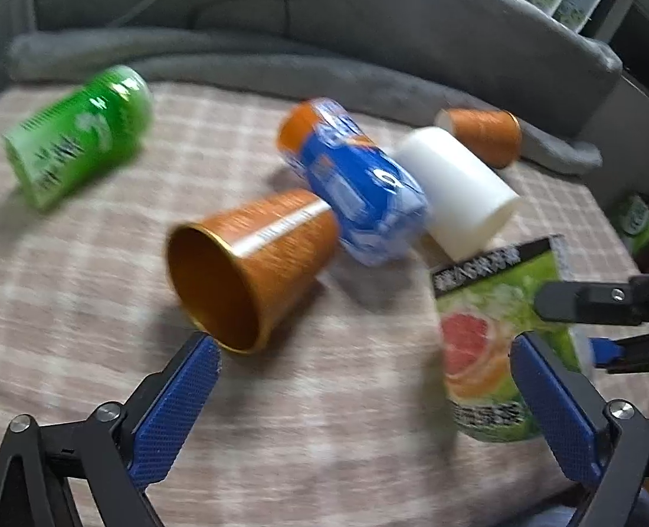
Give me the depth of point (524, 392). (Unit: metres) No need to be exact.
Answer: 0.10 metres
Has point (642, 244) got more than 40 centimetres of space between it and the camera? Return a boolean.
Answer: true
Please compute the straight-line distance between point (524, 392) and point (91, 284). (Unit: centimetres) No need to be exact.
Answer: 22 centimetres
